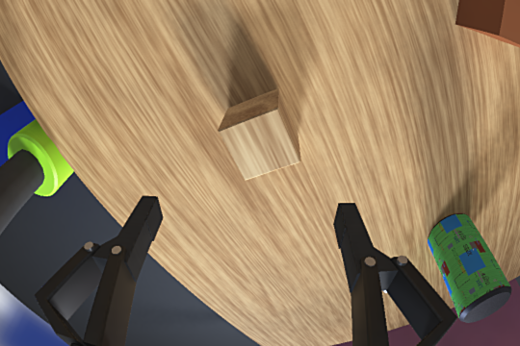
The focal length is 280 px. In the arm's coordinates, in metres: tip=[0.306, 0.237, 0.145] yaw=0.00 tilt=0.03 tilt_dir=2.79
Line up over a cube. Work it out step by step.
Cube: pixel (260, 135)
Spot straight below the gripper: (256, 146)
Error right in the picture: about 0.003 m
Error up in the picture: about 0.009 m
Picture right, in the arm's axes = (cos(yaw), sin(yaw)) = (cos(0.00), sin(0.00)) = (1.000, 0.000)
Picture up, in the arm's axes = (-sin(yaw), cos(yaw)) = (0.000, 1.000)
Move = error right * picture right + error up * picture up = 0.003 * (1.000, 0.000) + 0.009 * (0.000, 1.000) = (0.003, 0.009) m
New position = tip + move = (0.306, 0.237) + (0.003, 0.009) = (0.309, 0.246) m
Length of the move = sqrt(0.003^2 + 0.009^2) = 0.009 m
Lined up to begin with (within 0.02 m)? 0.009 < 0.02, so yes
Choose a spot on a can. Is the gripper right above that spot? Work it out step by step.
Can: pixel (468, 268)
Spot straight below the gripper: (256, 146)
Error right in the picture: about 0.221 m
Error up in the picture: about -0.108 m
Picture right, in the arm's axes = (cos(yaw), sin(yaw)) = (cos(0.00), sin(0.00)) = (1.000, 0.000)
Picture up, in the arm's axes = (-sin(yaw), cos(yaw)) = (0.000, 1.000)
Move = error right * picture right + error up * picture up = 0.221 * (1.000, 0.000) + (-0.108) * (0.000, 1.000) = (0.221, -0.108) m
New position = tip + move = (0.306, 0.237) + (0.221, -0.108) = (0.527, 0.129) m
Length of the move = sqrt(0.221^2 + (-0.108)^2) = 0.246 m
Lined up (within 0.02 m)? 0.246 >= 0.02, so no
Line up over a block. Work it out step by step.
Block: pixel (511, 21)
Spot straight below the gripper: (256, 146)
Error right in the picture: about 0.173 m
Error up in the picture: about 0.120 m
Picture right, in the arm's axes = (cos(yaw), sin(yaw)) = (cos(0.00), sin(0.00)) = (1.000, 0.000)
Picture up, in the arm's axes = (-sin(yaw), cos(yaw)) = (0.000, 1.000)
Move = error right * picture right + error up * picture up = 0.173 * (1.000, 0.000) + 0.120 * (0.000, 1.000) = (0.173, 0.120) m
New position = tip + move = (0.306, 0.237) + (0.173, 0.120) = (0.479, 0.357) m
Length of the move = sqrt(0.173^2 + 0.120^2) = 0.211 m
Lined up to begin with (within 0.02 m)? 0.211 >= 0.02, so no
